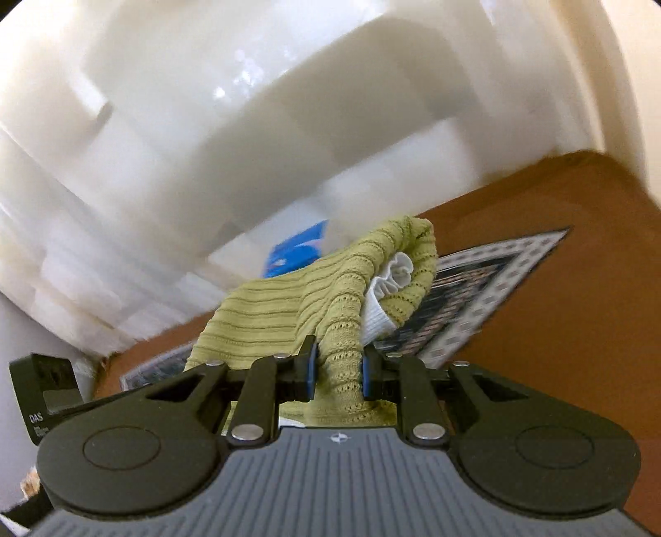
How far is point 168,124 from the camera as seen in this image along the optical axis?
0.40 m

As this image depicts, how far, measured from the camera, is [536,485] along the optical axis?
0.04m

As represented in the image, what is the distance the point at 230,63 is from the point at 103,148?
288 millimetres

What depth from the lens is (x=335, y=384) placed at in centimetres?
11.0

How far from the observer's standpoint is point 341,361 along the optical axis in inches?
4.37

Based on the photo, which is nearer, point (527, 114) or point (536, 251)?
point (536, 251)

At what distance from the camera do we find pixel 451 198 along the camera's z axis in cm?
49.6

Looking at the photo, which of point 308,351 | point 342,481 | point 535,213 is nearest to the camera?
point 342,481

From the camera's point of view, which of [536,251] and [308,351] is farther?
[536,251]

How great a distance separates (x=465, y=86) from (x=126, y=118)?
1.753ft

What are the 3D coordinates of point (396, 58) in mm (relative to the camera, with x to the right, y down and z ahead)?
(86, -289, 343)

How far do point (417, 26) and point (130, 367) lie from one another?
113.5 centimetres

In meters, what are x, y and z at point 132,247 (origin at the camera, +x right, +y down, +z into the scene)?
(-0.452, -0.054, 0.590)

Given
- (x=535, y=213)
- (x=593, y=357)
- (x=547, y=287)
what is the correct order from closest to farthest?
(x=593, y=357)
(x=547, y=287)
(x=535, y=213)

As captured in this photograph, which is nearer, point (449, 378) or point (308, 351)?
point (449, 378)

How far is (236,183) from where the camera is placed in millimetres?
495

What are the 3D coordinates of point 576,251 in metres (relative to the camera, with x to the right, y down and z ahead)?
(0.254, -0.021, 0.250)

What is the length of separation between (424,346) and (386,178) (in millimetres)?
292

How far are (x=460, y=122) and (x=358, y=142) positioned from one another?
16.2 cm

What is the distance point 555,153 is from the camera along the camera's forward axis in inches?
15.54

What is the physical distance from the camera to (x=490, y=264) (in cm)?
31.4

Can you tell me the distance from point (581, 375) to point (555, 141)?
1.297 ft

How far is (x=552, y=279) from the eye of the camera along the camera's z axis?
252 millimetres
